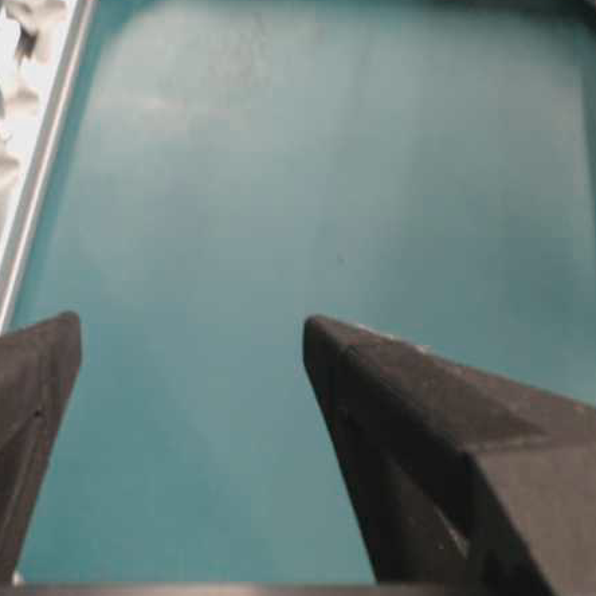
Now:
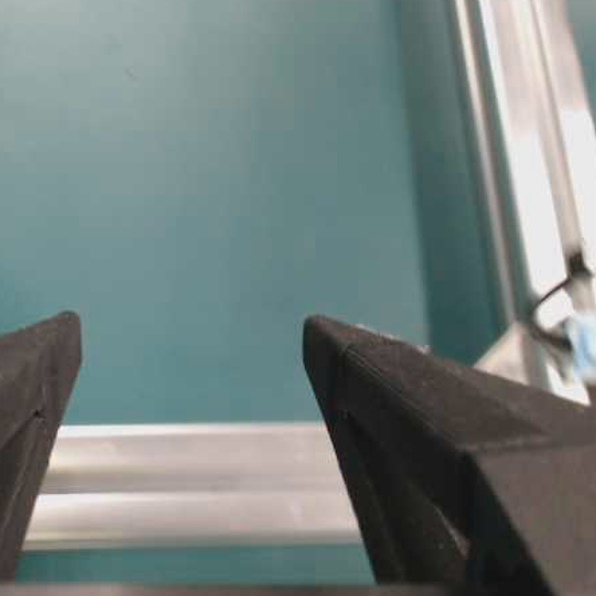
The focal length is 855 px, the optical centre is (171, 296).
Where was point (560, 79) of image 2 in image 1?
out of view
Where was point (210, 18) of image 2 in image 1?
[427, 225]
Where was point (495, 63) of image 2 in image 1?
out of view
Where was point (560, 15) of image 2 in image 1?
out of view
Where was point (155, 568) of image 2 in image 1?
out of view
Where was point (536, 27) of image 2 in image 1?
out of view
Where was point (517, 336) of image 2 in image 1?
out of view
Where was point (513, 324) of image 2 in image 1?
out of view
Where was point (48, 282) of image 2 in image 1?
[257, 473]
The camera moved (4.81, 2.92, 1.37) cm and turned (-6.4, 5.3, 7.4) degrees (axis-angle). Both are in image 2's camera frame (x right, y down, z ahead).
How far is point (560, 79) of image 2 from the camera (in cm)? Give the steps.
In image 1: out of view, so can't triangulate
Depth by eye ≈ 28.6 cm
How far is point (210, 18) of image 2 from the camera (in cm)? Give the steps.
In image 1: (427, 225)
Lens distortion: small
Corrected for the turn = (427, 225) rotated by (6.4, -5.3, -7.4) degrees = (329, 103)
Disparity in x = 329 − 210 = 119 px
Pixels from centre = 329 − 171 = 158 px
Depth = (focal length × move right − pixels from centre × move ahead) / disparity = (855 × 4.81 − 158 × 1.37) / 119 = (4112.55 − 216.46) / 119 = 3896.09 / 119 = 32.7 cm
